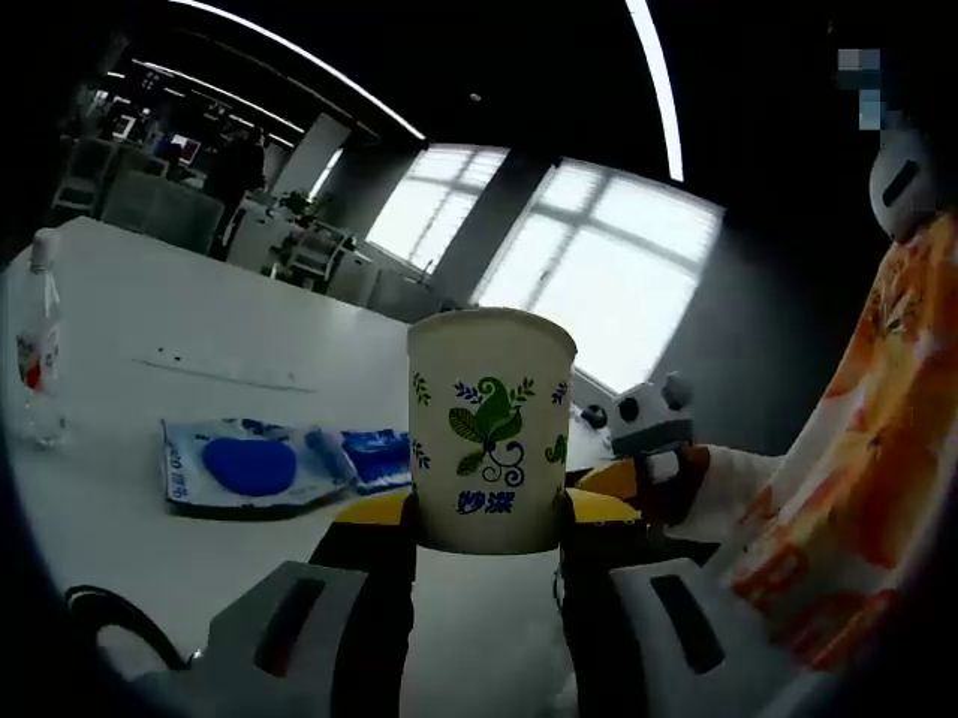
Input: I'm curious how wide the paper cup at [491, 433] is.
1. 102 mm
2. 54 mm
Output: 2.
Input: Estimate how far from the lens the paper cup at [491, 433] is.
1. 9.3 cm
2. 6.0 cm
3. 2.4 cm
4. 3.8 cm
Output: 1.
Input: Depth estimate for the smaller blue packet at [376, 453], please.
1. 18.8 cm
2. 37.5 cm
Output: 2.
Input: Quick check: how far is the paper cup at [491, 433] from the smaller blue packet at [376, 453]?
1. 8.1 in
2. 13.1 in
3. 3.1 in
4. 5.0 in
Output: 2.
